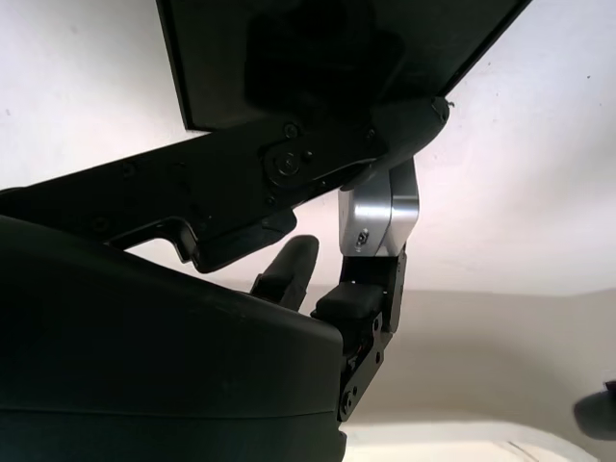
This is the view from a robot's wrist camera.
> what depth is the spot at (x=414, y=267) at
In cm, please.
53.5
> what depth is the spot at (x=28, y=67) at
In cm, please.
16.4
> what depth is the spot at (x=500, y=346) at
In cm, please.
100.2
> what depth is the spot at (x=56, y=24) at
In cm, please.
14.2
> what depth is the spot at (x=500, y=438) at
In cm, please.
75.0
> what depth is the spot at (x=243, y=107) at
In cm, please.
12.8
